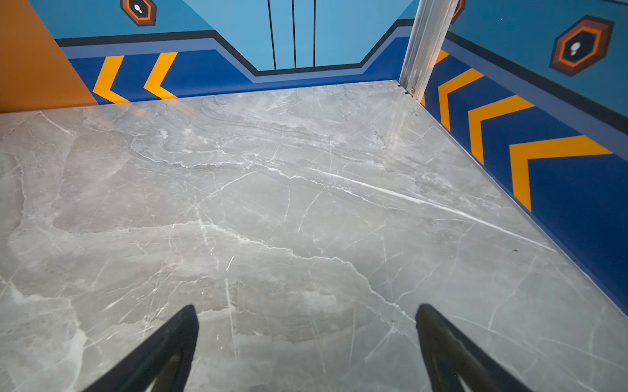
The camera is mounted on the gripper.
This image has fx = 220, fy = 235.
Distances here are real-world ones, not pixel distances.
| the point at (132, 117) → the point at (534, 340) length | 50 centimeters. |
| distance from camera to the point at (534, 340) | 15 centimeters. |
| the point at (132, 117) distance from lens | 33 centimeters. |
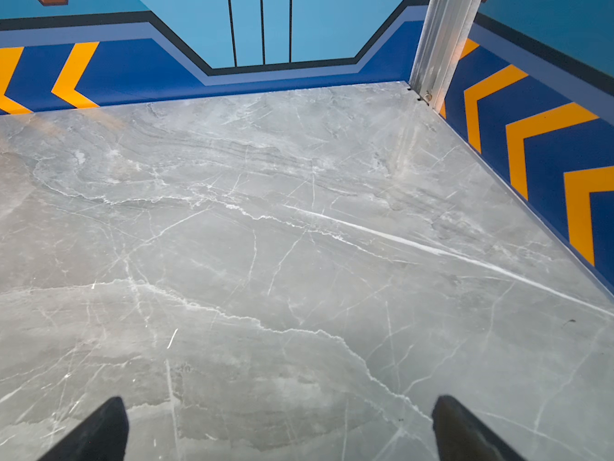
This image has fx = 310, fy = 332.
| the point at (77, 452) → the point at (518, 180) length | 42 centimeters. |
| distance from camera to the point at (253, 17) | 37 centimeters. |
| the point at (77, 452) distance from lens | 7 centimeters. |
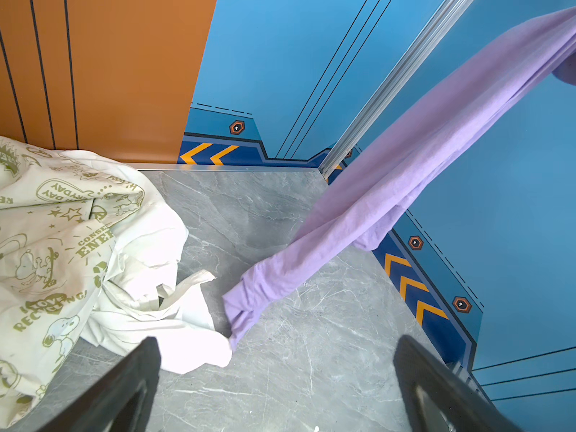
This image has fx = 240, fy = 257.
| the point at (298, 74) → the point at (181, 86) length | 29 centimeters. |
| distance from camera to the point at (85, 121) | 45 centimeters. |
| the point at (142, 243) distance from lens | 38 centimeters. |
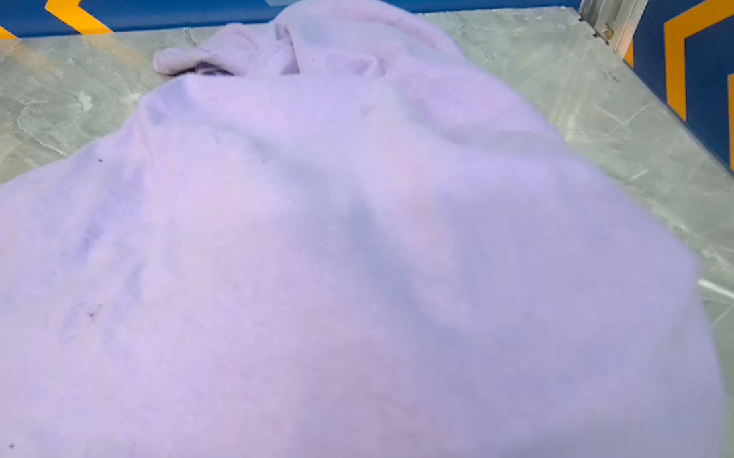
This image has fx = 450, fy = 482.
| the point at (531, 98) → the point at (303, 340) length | 26 centimeters. |
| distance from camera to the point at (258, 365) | 11 centimeters. |
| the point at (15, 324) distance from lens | 14 centimeters. |
